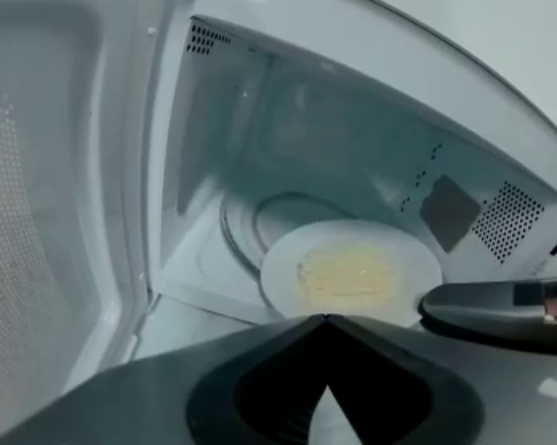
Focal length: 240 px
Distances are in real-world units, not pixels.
**How much distance lies between the point at (412, 164) and the point at (204, 244), point to point? No need to be exact.**
~13 inches

**Range to the point at (533, 258)? No need to be exact.**
~5 inches

**The point at (325, 26) — depth? No need to be exact.**
~3 inches

**Ranking the point at (412, 164) and the point at (136, 274) by distance from the camera, which comes out farther?**
the point at (412, 164)

**how far behind the point at (162, 7), depth-wise, is the point at (293, 200)? No need to be exact.**
~10 inches

